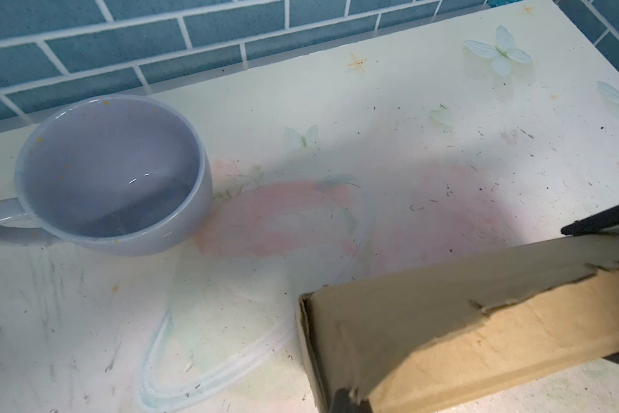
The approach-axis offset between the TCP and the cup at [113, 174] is 0.198 m.
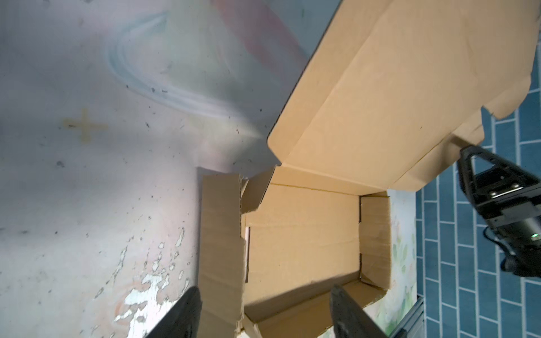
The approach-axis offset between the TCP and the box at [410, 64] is 0.083 m.
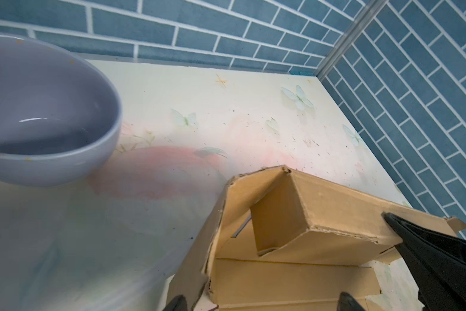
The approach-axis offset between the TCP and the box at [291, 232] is 0.050 m.
